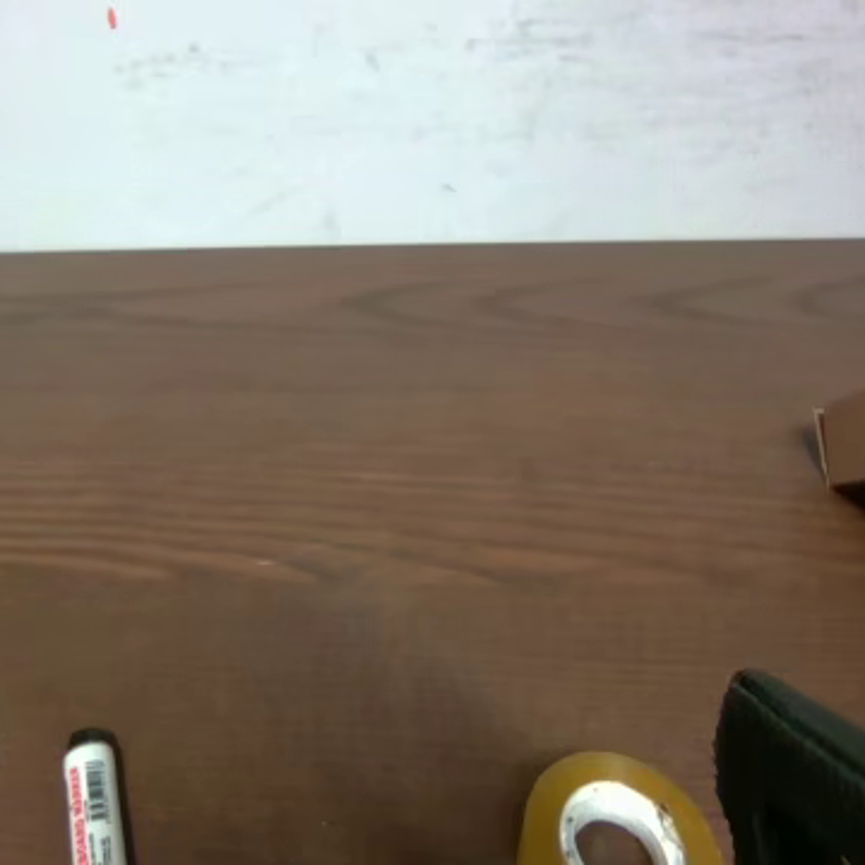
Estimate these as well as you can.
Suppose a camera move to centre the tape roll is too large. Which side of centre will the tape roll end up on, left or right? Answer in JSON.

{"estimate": "left"}

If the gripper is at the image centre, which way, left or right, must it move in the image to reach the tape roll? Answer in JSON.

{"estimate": "right"}

